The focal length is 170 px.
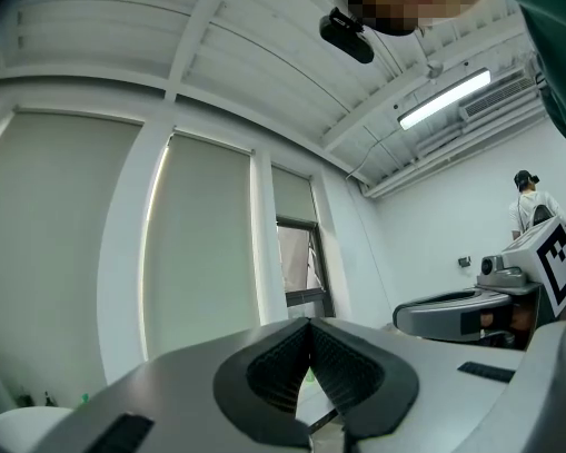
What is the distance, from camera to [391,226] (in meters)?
2.36

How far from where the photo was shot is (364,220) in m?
2.14

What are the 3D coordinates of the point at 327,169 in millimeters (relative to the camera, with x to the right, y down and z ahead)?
(533, -707, 1977)

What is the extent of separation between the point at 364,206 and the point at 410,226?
32.44 inches

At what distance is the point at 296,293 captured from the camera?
1414 mm

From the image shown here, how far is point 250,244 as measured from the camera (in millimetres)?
1246

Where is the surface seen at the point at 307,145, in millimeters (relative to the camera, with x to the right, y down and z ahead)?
(236, -847, 1653)

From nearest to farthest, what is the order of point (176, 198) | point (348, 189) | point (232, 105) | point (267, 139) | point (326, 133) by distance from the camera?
point (176, 198)
point (232, 105)
point (267, 139)
point (326, 133)
point (348, 189)

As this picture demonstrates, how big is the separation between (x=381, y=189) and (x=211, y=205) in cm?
234.3

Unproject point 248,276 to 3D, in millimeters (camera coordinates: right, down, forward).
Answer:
(-247, 348, 1149)

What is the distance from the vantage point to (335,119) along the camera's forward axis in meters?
1.55

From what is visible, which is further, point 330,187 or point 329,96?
point 330,187

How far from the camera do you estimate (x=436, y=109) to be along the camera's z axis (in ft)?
3.37

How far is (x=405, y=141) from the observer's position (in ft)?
5.89

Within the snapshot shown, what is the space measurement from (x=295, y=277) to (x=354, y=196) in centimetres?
140.6

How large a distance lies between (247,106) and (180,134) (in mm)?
571

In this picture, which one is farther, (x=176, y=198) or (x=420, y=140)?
(x=420, y=140)

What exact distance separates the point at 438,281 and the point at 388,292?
0.79 m

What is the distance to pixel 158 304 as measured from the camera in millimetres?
772

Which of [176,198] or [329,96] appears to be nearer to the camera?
[176,198]

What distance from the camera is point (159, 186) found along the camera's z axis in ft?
3.21

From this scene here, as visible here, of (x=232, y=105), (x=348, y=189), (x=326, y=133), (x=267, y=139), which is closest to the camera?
(x=232, y=105)

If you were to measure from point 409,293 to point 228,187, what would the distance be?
2.75 m
